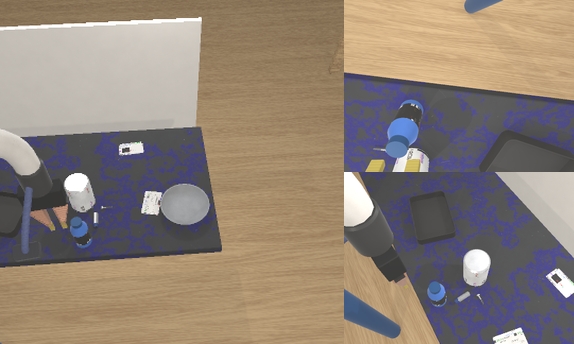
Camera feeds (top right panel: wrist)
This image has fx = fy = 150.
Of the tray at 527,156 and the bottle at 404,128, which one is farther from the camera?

tray

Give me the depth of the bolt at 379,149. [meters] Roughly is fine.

0.32

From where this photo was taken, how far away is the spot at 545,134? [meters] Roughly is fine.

0.36

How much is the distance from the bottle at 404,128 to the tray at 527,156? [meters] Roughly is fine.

0.31

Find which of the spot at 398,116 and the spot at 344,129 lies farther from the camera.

spot at 344,129

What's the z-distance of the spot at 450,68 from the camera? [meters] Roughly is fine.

1.07

